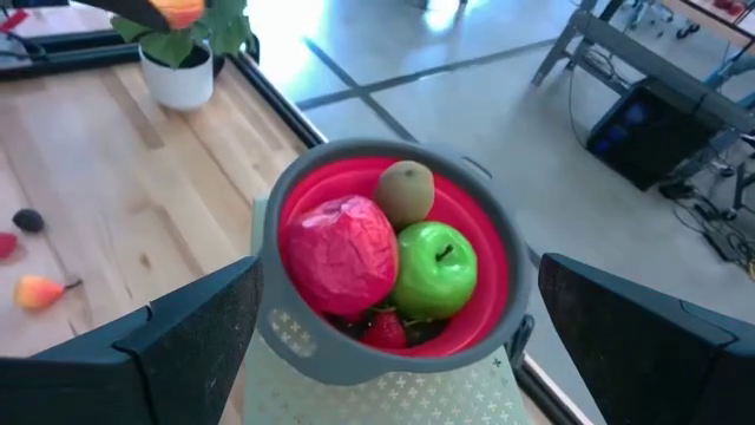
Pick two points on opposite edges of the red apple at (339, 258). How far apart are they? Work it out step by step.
Physical size ≈ 6.8 cm
Endpoints: (295, 282), (391, 231)
Apparent size = √((391 − 295)² + (282 − 231)²) = 109 px
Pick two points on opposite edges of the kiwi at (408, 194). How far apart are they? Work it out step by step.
Physical size ≈ 4.9 cm
Endpoints: (389, 167), (425, 217)
Apparent size = √((425 − 389)² + (217 − 167)²) = 62 px
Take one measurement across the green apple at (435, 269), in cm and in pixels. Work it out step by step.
Physical size ≈ 7.2 cm
Endpoints: (430, 318), (441, 223)
Apparent size = √((441 − 430)² + (318 − 223)²) = 96 px
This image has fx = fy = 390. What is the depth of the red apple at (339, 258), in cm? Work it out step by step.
Distance = focal length × physical size ÷ apparent size = 390 × 6.8 ÷ 109 = 24.3 cm
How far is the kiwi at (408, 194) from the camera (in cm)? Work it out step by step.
Distance = focal length × physical size ÷ apparent size = 390 × 4.9 ÷ 62 = 30.8 cm
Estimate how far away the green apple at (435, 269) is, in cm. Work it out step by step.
Distance = focal length × physical size ÷ apparent size = 390 × 7.2 ÷ 96 = 29.2 cm
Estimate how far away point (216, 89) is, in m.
0.65
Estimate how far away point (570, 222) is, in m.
1.98
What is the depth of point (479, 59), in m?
2.86
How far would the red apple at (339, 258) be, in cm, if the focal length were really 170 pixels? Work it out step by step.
Distance = focal length × physical size ÷ apparent size = 170 × 6.8 ÷ 109 = 10.6 cm
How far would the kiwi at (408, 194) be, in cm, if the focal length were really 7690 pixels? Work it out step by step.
Distance = focal length × physical size ÷ apparent size = 7690 × 4.9 ÷ 62 = 607.8 cm
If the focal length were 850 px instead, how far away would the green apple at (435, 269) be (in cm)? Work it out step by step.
Distance = focal length × physical size ÷ apparent size = 850 × 7.2 ÷ 96 = 63.8 cm
